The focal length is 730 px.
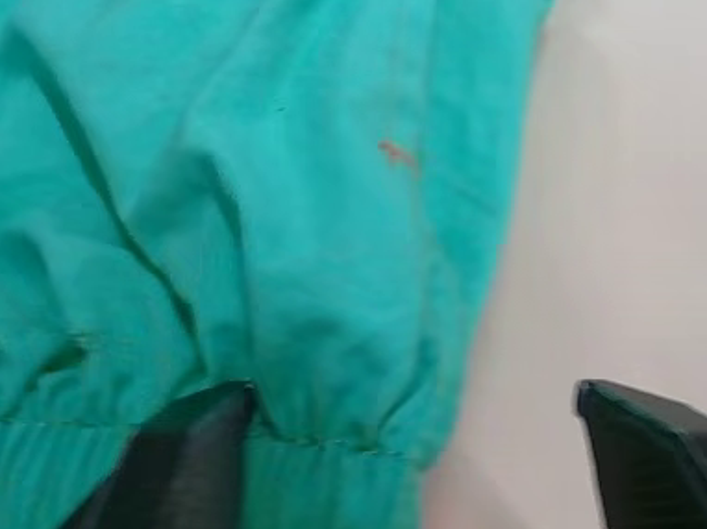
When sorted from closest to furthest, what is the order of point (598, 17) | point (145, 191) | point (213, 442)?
point (213, 442) → point (145, 191) → point (598, 17)

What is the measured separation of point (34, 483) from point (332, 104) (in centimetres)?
7.5

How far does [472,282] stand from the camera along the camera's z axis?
119 millimetres

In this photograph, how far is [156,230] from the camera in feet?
0.381

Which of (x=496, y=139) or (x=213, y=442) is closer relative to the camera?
(x=213, y=442)

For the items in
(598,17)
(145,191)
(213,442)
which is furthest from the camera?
(598,17)

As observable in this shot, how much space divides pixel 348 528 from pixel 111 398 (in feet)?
0.127

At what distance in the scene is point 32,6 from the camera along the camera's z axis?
15.5cm

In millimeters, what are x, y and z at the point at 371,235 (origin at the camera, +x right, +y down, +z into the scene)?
(3, -4, 108)

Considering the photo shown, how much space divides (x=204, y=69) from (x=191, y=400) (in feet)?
0.229

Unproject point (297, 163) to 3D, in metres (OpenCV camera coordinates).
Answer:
(-0.009, -0.016, 0.116)

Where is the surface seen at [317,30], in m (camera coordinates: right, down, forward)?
(-0.007, -0.044, 0.140)

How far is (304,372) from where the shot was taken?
9.6 cm

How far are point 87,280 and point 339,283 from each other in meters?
0.041

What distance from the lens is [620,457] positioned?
0.085 metres

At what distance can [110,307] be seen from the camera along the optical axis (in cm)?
11.0

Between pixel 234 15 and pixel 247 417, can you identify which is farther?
pixel 234 15

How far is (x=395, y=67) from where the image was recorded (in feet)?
0.461

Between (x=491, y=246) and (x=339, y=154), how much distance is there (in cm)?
3.1

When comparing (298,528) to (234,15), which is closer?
(298,528)

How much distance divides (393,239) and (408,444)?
0.102ft

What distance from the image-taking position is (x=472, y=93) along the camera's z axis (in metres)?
0.150

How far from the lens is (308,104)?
12.6 cm
